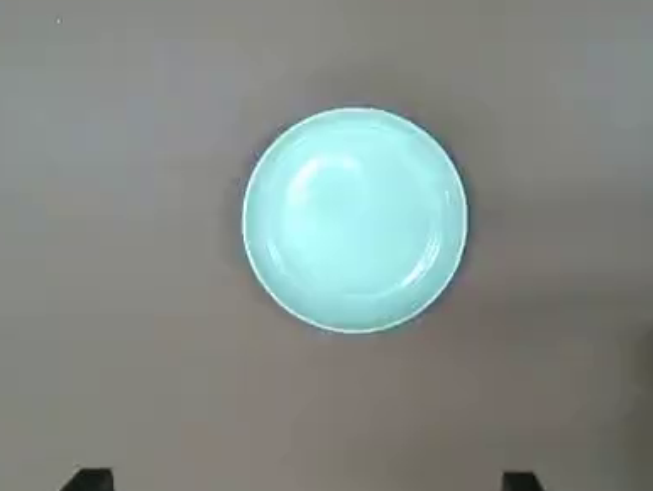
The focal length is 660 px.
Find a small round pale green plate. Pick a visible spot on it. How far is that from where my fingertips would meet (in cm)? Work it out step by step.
Where the fingertips would meet: at (311, 481), depth: about 15.6 cm
Small round pale green plate: at (356, 200), depth: about 59.0 cm
Ahead = object depth - fingertip depth = 59.0 - 15.6 = 43.4 cm
Right of the fingertips: about 1.7 cm
Down from the fingertips: about -11.1 cm
Total distance = sqrt(ahead^2 + right^2 + down^2) = sqrt(43.4^2 + 1.7^2 + (-11.1)^2) = 44.8 cm
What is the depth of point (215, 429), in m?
0.63
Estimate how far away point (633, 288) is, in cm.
61.4
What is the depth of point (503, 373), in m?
0.62
